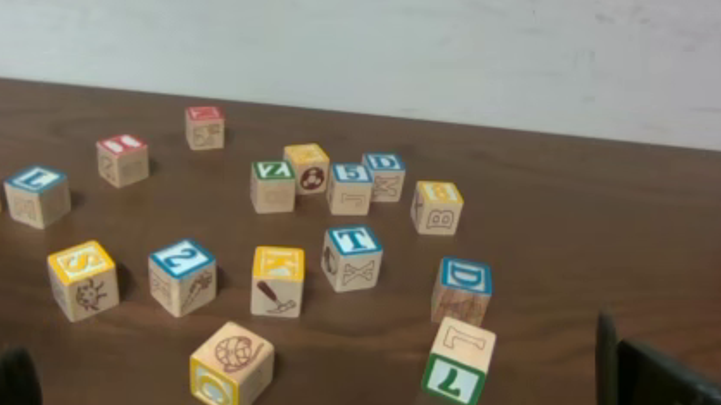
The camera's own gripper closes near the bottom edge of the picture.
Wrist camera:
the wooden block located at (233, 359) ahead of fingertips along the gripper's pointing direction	141 millimeters.
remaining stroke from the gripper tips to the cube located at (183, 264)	207 millimeters.
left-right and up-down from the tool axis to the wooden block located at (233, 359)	Left: 40 millimeters; down: 114 millimeters.
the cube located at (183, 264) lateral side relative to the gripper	Left.
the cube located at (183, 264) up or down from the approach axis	Down.
